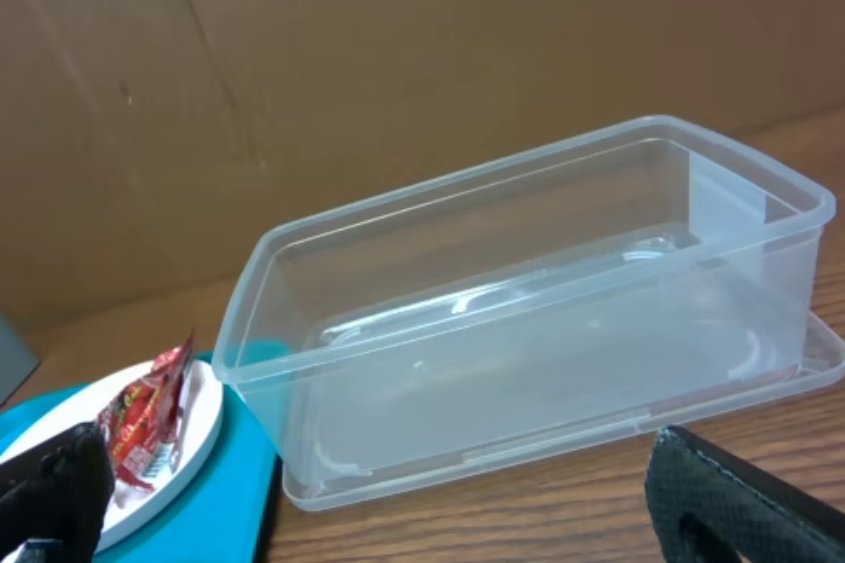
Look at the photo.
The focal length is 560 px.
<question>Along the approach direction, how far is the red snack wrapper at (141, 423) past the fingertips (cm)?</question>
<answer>22.4</answer>
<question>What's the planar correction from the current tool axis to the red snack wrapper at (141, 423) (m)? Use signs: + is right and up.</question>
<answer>(-0.162, -0.195)</answer>
